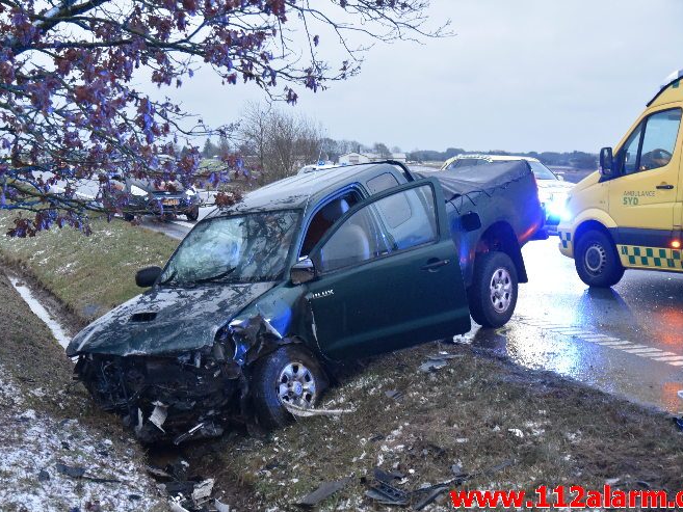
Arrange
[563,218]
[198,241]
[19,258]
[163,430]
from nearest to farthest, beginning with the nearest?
[163,430], [198,241], [563,218], [19,258]

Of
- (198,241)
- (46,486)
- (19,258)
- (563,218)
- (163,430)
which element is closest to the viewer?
(46,486)

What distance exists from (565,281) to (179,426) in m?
7.63

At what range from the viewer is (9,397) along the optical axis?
22.1 ft

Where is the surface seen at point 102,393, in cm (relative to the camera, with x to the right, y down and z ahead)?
(-193, 110, 650)

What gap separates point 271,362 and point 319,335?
0.55 meters

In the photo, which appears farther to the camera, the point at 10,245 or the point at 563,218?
the point at 10,245

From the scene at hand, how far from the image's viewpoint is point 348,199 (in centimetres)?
754

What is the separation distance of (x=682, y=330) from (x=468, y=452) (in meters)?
4.49

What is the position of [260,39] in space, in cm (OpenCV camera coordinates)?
(-69, -184, 690)

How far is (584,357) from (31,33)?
5.54m

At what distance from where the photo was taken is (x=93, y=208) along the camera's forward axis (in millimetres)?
7310

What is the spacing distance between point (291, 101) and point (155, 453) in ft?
11.0

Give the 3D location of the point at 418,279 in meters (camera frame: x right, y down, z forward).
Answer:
(0.65, 0.20, 6.90)

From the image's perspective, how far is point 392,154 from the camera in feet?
84.9

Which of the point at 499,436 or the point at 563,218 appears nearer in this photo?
the point at 499,436

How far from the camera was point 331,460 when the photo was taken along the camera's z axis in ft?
18.3

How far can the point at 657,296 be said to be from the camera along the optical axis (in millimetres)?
10611

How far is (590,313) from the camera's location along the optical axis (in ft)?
32.1

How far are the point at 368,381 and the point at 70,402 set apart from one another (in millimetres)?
2601

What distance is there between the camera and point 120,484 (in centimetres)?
545

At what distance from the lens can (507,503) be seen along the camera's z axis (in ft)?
14.5

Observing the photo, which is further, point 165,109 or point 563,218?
point 563,218
